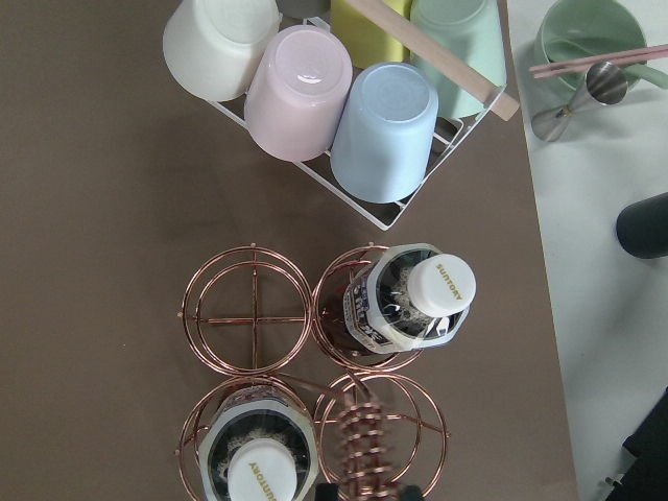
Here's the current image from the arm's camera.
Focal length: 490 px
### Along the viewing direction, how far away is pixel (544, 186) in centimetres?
Maybe 59.1 cm.

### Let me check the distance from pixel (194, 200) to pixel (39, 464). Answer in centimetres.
Roughly 25.9 cm in a straight line.

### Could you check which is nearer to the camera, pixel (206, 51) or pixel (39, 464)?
Pixel (206, 51) is closer.

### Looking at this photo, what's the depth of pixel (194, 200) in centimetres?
44.8 cm, roughly.

